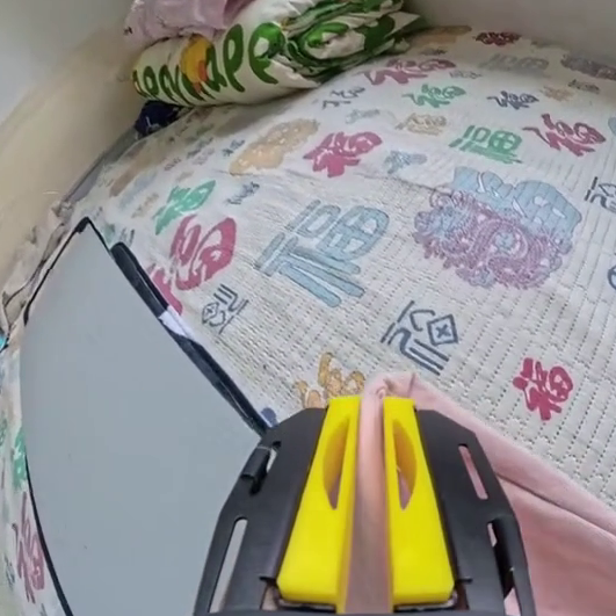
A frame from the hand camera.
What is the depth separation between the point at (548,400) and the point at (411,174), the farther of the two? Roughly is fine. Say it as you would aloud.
two hundred ninety-eight millimetres
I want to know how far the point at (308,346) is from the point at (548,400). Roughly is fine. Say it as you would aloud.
three hundred twenty-eight millimetres
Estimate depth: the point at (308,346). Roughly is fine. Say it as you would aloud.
four hundred sixty-nine millimetres
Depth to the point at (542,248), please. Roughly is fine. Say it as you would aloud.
four hundred one millimetres
